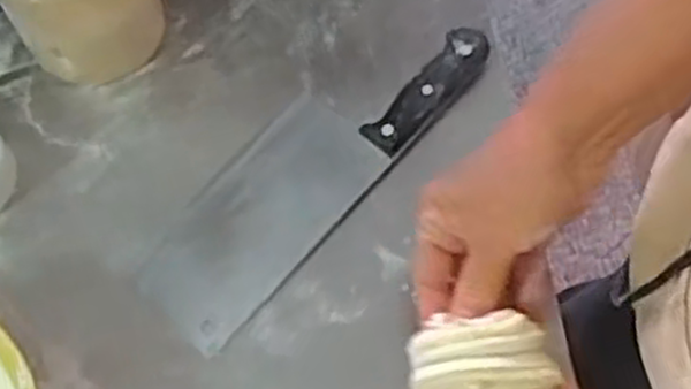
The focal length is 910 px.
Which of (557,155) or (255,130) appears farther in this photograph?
(255,130)

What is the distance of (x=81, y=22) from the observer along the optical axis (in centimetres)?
56.7

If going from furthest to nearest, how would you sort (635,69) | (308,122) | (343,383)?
(308,122), (343,383), (635,69)

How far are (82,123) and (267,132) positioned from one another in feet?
0.424

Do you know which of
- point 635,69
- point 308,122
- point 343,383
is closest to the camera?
point 635,69

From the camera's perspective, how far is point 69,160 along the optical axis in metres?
0.617

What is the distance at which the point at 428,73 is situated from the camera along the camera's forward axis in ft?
2.008

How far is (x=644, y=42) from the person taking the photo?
1.401ft

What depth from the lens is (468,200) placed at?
0.474 meters

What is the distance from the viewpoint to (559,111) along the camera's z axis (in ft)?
1.460

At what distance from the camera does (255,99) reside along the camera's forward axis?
24.86 inches

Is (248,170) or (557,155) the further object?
(248,170)

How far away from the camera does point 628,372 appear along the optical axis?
3.454 feet

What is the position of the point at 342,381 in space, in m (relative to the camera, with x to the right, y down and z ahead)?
(-0.002, 0.114, 0.554)

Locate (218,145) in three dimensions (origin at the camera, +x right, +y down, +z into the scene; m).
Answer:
(-0.086, -0.033, 0.616)

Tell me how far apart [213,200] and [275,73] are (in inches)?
4.22

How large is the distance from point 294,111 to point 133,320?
175 mm

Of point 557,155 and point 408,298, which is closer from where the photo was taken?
point 557,155

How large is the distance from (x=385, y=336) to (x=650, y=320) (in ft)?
0.605

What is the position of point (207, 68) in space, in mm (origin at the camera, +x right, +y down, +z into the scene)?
(-98, -90, 647)

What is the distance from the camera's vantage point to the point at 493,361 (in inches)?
17.19

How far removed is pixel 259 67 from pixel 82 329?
0.712 ft

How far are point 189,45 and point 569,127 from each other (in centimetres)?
31.3
